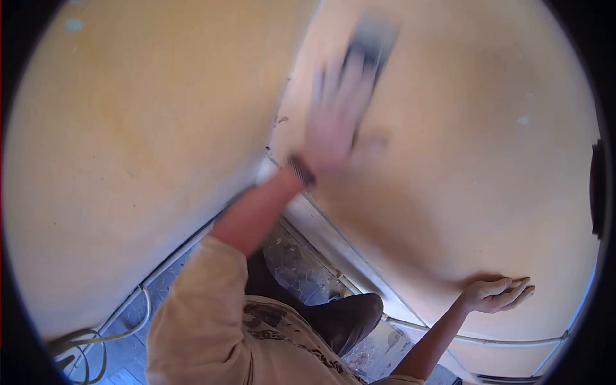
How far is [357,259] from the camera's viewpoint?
53.5cm

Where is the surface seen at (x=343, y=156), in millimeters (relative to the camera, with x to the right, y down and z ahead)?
(51, -42, 247)

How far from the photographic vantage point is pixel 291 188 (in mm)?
288

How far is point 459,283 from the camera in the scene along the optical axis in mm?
244

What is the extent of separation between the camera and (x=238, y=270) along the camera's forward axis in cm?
24.9

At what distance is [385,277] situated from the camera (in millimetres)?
490

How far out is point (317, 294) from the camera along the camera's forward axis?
70.9 cm

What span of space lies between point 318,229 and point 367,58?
1.615 feet

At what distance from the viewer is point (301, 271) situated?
2.347 feet

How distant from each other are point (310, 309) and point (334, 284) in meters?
0.294

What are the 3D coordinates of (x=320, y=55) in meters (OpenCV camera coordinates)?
(0.019, -0.162, 0.198)

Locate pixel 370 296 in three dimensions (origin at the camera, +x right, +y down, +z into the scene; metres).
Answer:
(0.220, 0.356, 0.559)

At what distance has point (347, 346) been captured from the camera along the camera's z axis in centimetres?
41.6

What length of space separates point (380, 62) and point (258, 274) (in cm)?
57.3

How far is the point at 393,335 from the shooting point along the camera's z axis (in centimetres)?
72.6
